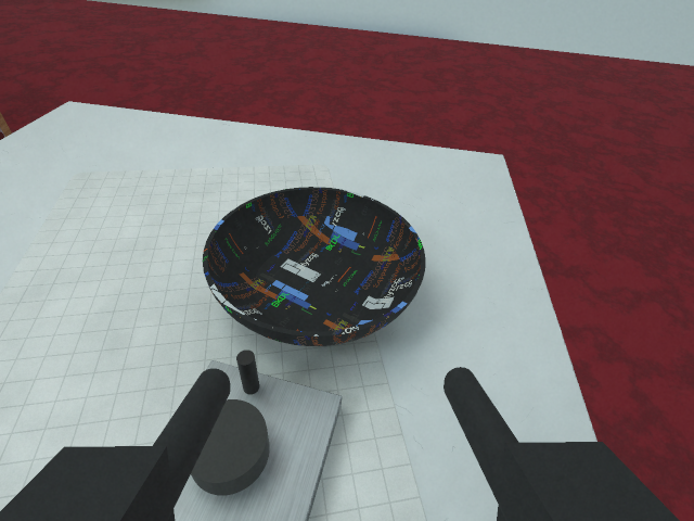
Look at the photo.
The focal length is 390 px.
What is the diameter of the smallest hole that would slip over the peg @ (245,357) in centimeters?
1 cm.
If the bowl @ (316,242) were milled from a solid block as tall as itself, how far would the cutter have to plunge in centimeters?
4 cm.
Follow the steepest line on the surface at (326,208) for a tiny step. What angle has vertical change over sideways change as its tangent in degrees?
59°.
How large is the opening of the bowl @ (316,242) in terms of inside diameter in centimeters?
15 cm.
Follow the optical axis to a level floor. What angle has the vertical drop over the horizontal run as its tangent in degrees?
43°.
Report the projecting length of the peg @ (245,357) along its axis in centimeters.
3 cm.
